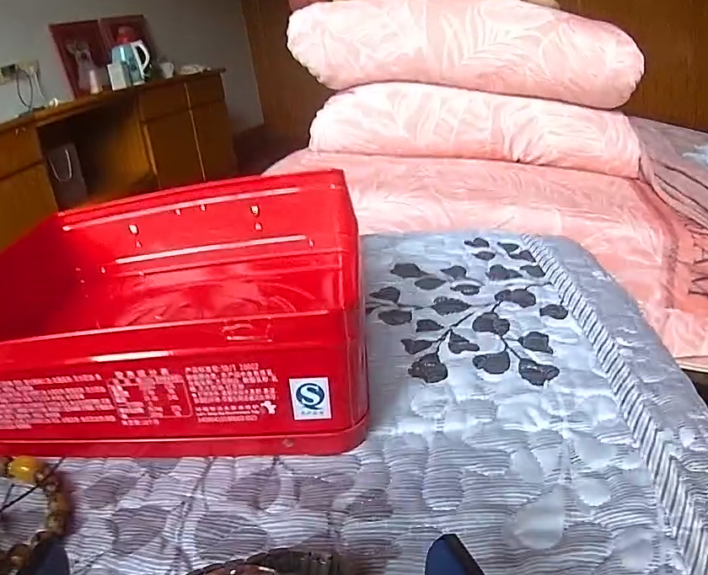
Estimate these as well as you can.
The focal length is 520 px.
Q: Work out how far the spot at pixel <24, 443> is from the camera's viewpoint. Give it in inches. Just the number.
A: 8.1
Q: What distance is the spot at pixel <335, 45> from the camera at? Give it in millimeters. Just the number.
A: 897
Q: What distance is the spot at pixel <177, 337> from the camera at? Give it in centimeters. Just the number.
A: 18.4
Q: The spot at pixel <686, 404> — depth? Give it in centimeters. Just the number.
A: 22.8
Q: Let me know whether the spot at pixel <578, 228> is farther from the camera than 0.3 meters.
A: Yes.
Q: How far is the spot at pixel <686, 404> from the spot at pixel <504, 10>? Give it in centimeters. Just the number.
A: 80.8
